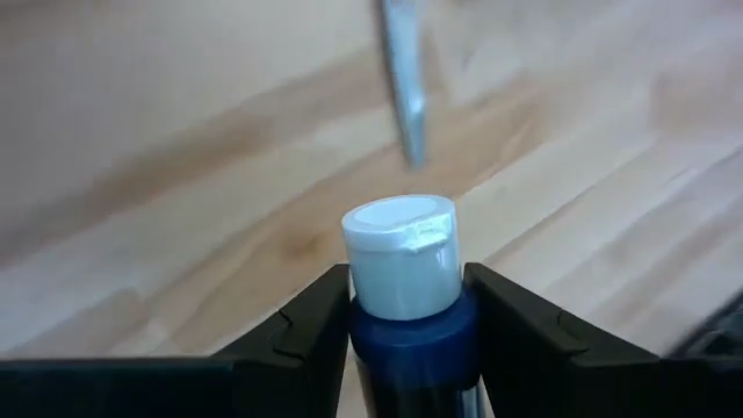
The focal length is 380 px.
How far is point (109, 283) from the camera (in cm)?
14.7
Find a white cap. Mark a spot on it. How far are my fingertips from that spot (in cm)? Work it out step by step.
Where the fingertips would meet: pixel (409, 278), depth: about 11.0 cm
White cap: pixel (398, 228), depth: about 7.7 cm
Ahead = object depth - fingertip depth = 7.7 - 11.0 = -3.3 cm
Right of the fingertips: about -0.5 cm
Down from the fingertips: about -1.6 cm
Straight-line distance = sqrt(ahead^2 + right^2 + down^2) = sqrt((-3.3)^2 + (-0.5)^2 + (-1.6)^2) = 3.7 cm
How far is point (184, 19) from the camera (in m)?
0.136
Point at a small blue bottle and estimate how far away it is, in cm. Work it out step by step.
Location: (413, 308)
Opposite edges: (351, 312), (475, 304)
Apparent span = sqrt((475 - 351)^2 + (312 - 304)^2) = 124 px
Physical span: about 2.8 cm
Distance = focal length * physical span / apparent span = 380 * 2.8 / 124 = 8.6 cm
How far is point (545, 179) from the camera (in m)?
0.216
